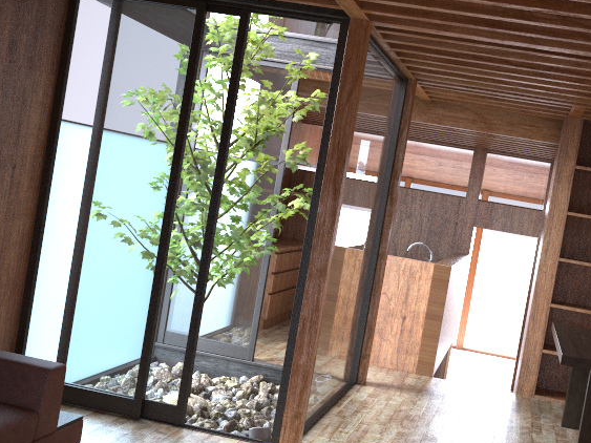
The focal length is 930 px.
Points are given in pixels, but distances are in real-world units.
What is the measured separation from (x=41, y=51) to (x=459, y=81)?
9.57 feet

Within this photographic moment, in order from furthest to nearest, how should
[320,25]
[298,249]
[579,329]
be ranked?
[298,249]
[320,25]
[579,329]

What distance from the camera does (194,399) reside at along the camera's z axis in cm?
615

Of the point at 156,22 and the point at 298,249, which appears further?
the point at 298,249

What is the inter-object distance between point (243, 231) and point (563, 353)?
2.19 m

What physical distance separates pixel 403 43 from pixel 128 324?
2.19 metres

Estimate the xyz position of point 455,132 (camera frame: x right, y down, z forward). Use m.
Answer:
(1.48, -0.82, 8.56)

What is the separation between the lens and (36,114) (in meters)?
5.08

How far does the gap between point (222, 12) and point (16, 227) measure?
1578 millimetres

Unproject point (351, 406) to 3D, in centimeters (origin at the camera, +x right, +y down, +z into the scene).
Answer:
(37, 123, 616)

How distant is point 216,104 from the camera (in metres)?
5.07

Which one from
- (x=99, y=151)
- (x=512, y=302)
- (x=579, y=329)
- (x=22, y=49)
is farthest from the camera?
(x=512, y=302)

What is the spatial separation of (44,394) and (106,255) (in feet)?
4.25

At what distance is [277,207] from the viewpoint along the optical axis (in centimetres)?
594

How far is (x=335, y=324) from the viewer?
5814mm

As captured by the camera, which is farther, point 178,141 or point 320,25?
point 320,25

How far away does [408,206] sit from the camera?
33.3 feet

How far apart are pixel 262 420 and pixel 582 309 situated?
295cm

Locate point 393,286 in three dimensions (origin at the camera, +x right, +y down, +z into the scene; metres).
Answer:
(0.81, 0.54, 7.71)

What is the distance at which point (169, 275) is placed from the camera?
5135 millimetres

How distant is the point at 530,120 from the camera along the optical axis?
7841mm

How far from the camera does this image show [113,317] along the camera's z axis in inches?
203

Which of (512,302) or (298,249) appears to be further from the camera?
(512,302)
